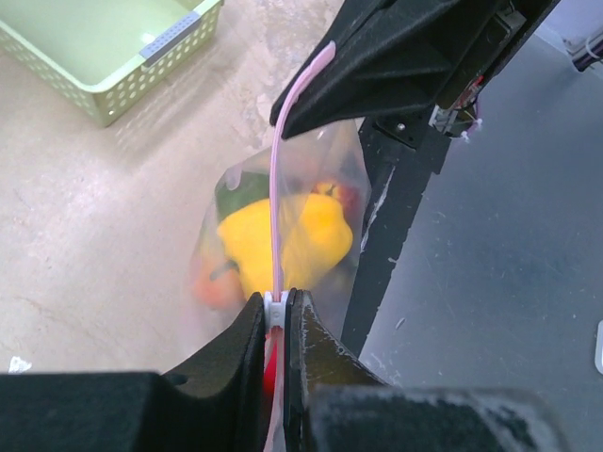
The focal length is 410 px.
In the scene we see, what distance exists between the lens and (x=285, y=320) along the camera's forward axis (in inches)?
4.83

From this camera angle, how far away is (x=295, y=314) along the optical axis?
11.6 cm

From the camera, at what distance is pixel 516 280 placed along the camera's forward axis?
537mm

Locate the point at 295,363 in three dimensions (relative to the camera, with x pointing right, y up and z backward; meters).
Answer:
(-0.001, -0.028, -0.081)

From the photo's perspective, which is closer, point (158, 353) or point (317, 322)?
point (317, 322)

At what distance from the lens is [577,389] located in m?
0.52

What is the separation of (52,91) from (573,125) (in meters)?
0.75

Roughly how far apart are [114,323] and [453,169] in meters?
0.46

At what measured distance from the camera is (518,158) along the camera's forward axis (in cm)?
60.1

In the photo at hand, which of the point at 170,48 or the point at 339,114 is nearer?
the point at 339,114

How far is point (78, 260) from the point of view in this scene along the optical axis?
1.311 ft

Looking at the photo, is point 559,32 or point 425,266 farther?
point 559,32

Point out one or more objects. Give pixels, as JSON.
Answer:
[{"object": "pink zipper", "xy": [275, 217]}]

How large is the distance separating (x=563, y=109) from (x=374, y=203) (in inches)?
16.29

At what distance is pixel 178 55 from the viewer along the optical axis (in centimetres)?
46.6

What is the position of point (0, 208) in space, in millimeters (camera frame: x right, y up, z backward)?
(-293, 17, -393)

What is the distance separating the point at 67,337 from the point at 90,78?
0.924 feet

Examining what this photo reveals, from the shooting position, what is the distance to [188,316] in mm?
414
